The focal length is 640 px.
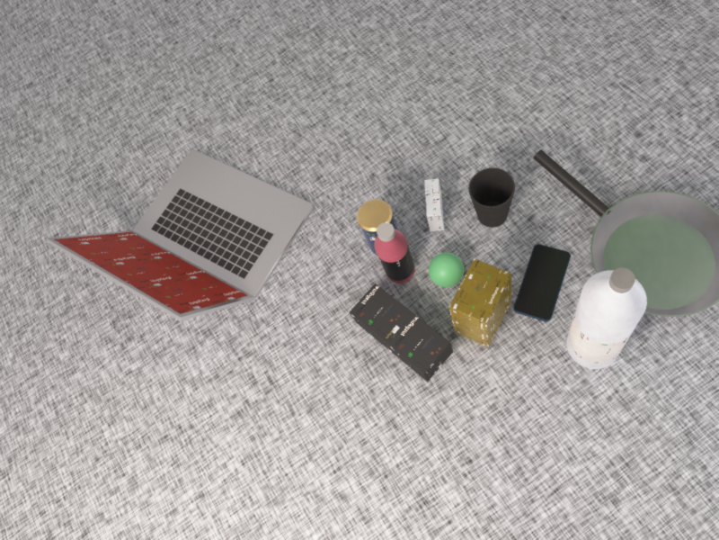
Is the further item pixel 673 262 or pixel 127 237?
pixel 127 237

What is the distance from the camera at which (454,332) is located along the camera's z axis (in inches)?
46.24

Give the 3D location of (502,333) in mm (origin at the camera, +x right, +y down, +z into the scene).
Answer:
(260, 115, 1155)

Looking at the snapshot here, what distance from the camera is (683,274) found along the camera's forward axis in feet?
3.690

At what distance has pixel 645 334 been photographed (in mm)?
1103

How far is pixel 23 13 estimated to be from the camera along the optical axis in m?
1.780

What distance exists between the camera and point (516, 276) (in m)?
1.191

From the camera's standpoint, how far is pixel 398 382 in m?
1.160

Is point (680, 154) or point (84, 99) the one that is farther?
point (84, 99)

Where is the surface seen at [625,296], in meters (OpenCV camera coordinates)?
(0.356, 0.035, 0.852)

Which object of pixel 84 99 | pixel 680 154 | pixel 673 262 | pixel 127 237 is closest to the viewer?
pixel 673 262

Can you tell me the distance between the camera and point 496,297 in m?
1.034

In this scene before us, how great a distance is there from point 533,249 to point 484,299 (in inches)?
8.61

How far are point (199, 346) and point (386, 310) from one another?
1.291 feet

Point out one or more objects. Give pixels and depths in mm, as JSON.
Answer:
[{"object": "box", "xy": [402, 332], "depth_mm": 1127}, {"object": "laptop", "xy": [198, 240], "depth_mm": 1353}, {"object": "cup", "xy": [492, 193], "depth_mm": 1235}]

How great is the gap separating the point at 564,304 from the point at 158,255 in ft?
2.649

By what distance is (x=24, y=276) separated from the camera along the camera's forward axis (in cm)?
142.7

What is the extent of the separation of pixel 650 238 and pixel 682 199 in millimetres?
88
